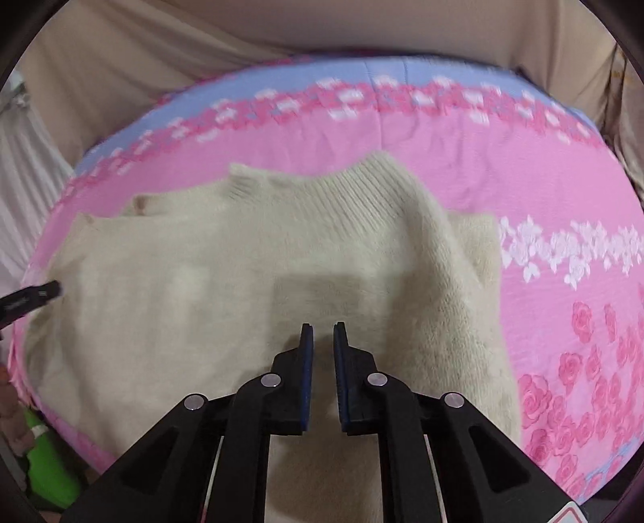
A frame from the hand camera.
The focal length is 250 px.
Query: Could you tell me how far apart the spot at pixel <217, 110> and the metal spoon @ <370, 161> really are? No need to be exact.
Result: There isn't a metal spoon in this view.
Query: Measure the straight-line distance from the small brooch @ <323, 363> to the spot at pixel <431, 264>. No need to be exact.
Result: I don't see the small brooch anywhere in the frame.
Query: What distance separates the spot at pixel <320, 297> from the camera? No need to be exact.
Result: 139 mm, roughly.
